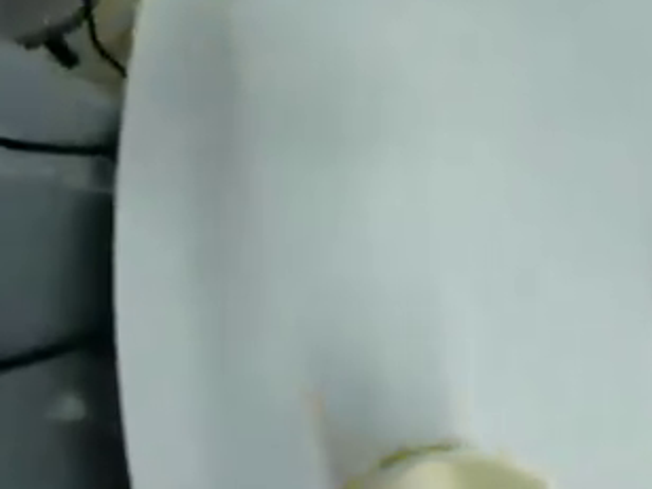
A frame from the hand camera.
**Question:** Which is further into the scene, point (358, 428) or point (79, 170)?
a) point (358, 428)
b) point (79, 170)
**Answer:** b)

**Question:** Camera distance of point (305, 138)?
a) 24.8 centimetres
b) 51.2 centimetres
**Answer:** a)

**Question:** Say the depth of the white bench at (475, 172).
a) 11.4 centimetres
b) 23.9 centimetres
**Answer:** b)

